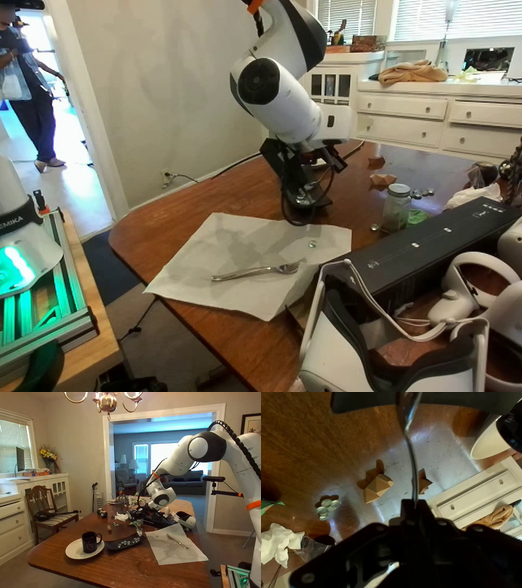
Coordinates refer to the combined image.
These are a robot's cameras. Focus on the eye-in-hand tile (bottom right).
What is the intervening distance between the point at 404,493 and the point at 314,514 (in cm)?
22.8

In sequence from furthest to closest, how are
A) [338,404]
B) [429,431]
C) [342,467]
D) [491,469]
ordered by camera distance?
[491,469] → [429,431] → [342,467] → [338,404]

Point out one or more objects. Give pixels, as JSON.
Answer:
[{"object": "silver spoon", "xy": [410, 445]}]

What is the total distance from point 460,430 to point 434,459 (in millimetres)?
79

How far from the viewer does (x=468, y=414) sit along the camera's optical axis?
330 mm

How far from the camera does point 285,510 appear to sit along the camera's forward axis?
330 mm

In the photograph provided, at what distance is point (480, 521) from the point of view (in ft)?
5.947

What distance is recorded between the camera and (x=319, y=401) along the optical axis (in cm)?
18.4

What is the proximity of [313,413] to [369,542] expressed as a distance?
0.462 feet

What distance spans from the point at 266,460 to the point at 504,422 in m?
0.318

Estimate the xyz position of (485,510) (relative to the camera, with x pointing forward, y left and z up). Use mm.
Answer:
(1835, -759, -168)

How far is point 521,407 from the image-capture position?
13.26 inches

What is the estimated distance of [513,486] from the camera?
1854mm

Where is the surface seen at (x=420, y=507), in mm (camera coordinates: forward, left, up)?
(155, -20, -12)

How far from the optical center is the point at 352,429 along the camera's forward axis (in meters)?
0.238

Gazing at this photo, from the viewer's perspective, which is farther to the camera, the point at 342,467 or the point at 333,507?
the point at 333,507

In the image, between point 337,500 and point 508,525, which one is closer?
point 337,500

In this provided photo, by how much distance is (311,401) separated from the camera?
0.592ft
